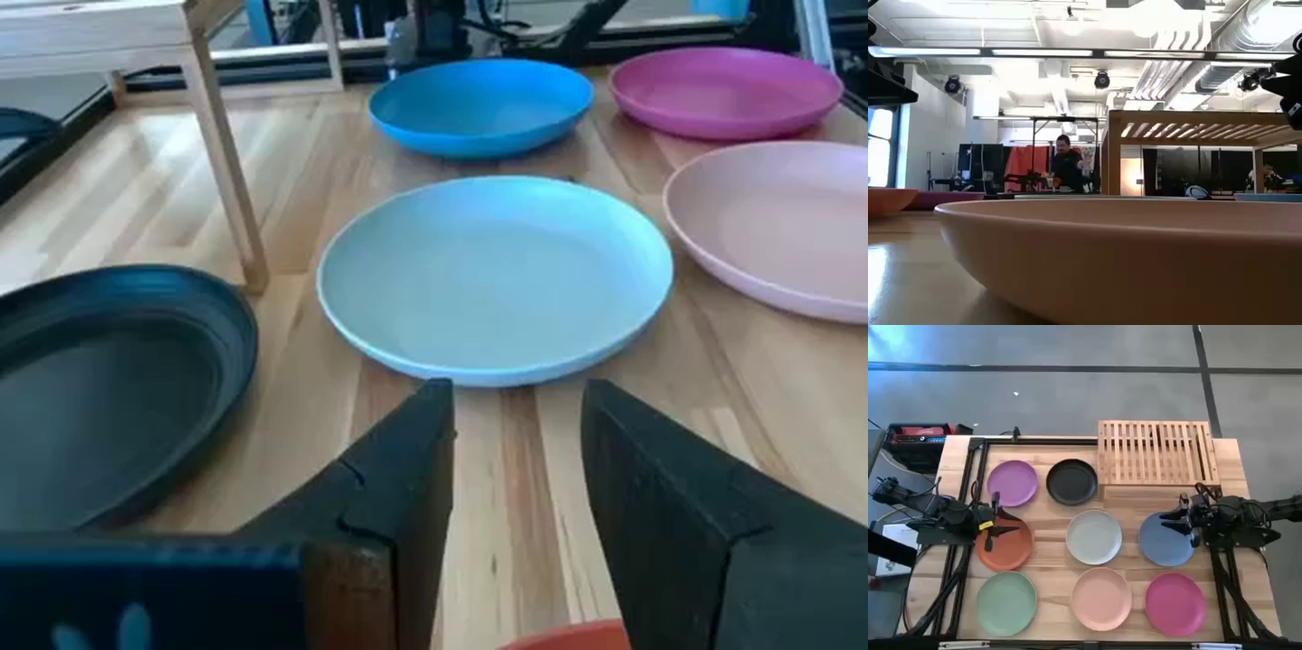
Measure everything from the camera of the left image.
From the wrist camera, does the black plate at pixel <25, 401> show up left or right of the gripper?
left
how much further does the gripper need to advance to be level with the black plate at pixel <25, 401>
roughly 0.189 meters
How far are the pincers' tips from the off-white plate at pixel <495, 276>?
roughly 0.283 meters
